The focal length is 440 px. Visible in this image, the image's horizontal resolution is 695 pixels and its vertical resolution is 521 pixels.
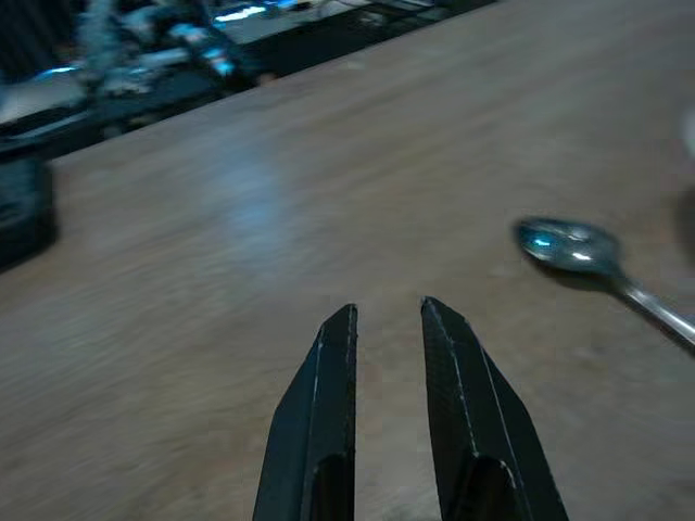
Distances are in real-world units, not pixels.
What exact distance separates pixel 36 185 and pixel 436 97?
0.331 metres

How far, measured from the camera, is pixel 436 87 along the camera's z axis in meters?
0.377

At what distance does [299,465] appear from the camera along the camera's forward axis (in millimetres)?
64

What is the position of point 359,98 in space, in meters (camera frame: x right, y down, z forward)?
(0.009, -0.139, 0.382)

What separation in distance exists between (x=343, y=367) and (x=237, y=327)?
14.8 cm

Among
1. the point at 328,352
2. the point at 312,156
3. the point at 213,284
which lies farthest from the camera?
the point at 312,156

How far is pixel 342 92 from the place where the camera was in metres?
0.395

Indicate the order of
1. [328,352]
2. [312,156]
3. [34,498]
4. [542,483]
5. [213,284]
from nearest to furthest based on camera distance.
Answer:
[542,483] < [328,352] < [34,498] < [213,284] < [312,156]

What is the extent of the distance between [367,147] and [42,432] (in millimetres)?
250

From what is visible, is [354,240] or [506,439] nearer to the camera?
[506,439]

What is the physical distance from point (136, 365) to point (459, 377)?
0.597 ft

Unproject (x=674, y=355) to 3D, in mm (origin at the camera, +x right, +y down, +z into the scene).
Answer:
(128, 38, 172)

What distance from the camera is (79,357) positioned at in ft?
0.712

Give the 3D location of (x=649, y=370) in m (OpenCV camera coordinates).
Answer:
(0.116, 0.043, 0.168)

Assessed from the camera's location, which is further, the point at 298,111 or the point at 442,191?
the point at 298,111

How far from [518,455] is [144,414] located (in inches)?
6.83

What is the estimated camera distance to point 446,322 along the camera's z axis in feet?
0.300

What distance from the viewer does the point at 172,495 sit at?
165 millimetres

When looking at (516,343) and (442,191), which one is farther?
(442,191)

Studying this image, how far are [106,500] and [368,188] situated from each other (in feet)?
0.677

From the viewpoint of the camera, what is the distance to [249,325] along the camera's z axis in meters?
0.218

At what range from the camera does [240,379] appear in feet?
0.644

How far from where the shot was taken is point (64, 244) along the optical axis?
0.964ft
